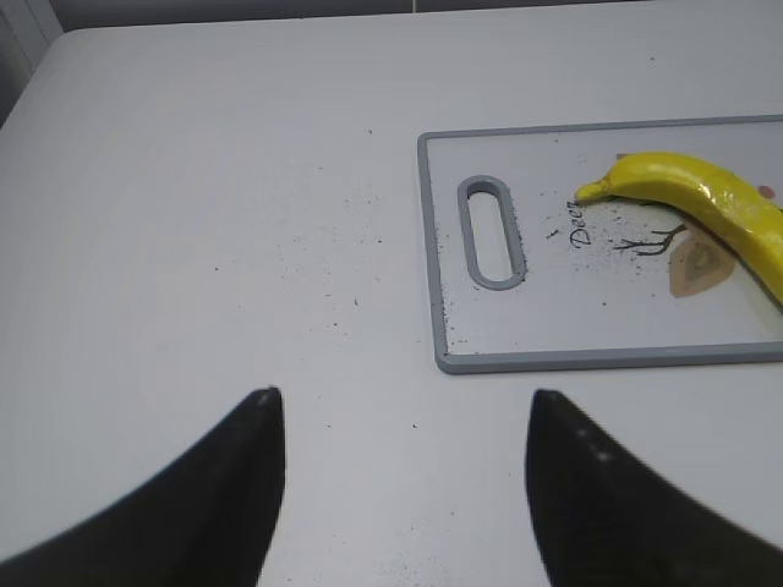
| L/R of the board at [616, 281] w.r.t. gripper | right |
| required lateral move for the banana | right |
| the board distance along gripper axis | 0.276 m |
| forward distance from fingertips along the gripper's pointing direction to the banana | 0.311 m |
